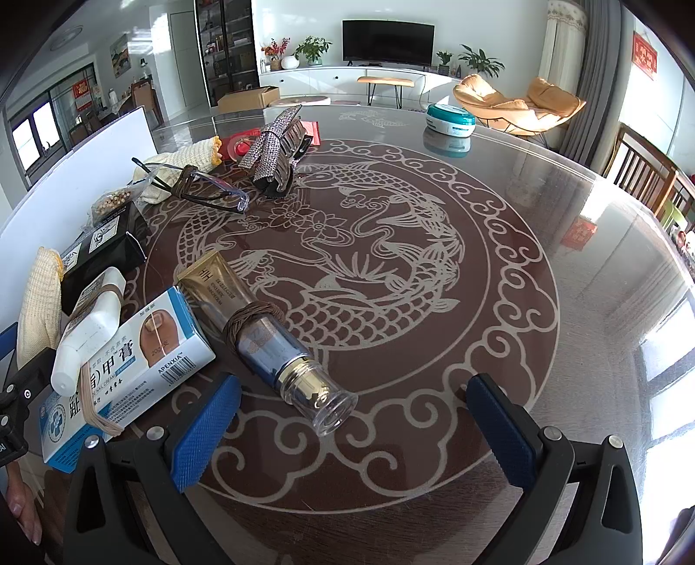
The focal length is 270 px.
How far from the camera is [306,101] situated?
2035mm

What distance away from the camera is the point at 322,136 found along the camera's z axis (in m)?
0.286

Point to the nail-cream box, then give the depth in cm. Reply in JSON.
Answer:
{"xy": [139, 352], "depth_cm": 8.8}

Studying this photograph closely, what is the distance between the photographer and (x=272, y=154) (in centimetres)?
17.5

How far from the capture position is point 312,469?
93mm

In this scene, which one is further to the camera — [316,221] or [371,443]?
[316,221]

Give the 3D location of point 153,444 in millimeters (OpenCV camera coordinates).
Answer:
(-59, 43, 55)

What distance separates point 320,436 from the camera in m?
0.101

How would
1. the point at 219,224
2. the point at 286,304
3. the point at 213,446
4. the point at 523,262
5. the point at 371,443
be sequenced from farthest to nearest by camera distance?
the point at 219,224 > the point at 523,262 > the point at 286,304 > the point at 371,443 > the point at 213,446

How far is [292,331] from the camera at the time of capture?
0.131m

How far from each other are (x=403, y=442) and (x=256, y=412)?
0.065 metres

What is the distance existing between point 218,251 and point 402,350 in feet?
0.441

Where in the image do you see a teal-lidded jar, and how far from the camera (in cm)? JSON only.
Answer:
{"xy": [449, 119], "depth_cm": 28.4}

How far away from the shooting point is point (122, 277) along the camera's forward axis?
0.448 feet

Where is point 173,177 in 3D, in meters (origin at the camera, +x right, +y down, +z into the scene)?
(-0.184, -0.125, 0.212)

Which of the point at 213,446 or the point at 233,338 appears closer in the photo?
the point at 213,446

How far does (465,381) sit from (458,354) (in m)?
0.014

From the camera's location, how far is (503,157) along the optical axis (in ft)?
0.903

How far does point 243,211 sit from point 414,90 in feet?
8.600
